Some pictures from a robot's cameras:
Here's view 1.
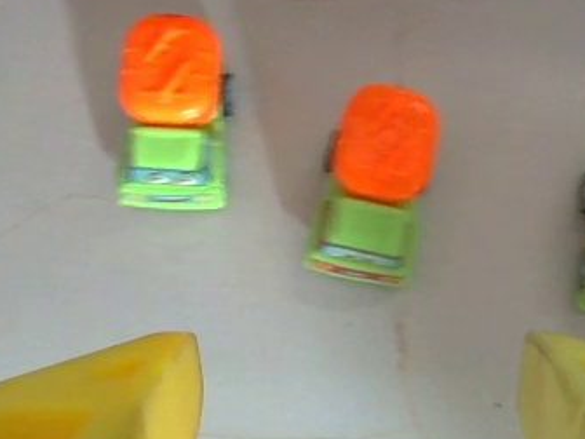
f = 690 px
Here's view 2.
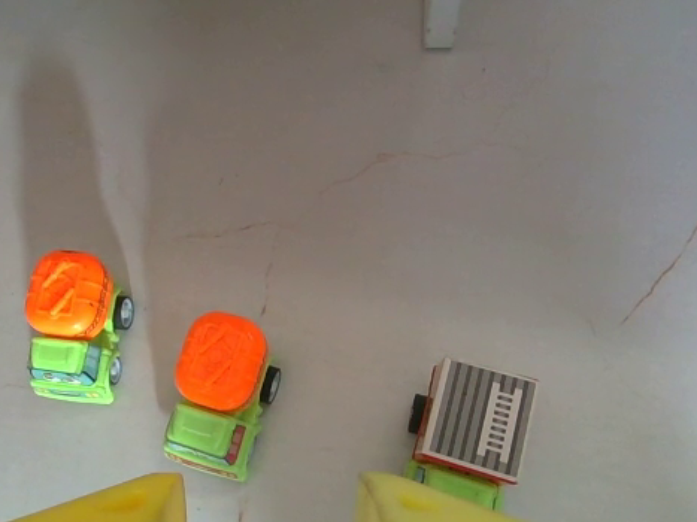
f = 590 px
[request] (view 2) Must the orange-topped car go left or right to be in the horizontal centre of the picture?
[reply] right
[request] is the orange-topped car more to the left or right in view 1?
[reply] right
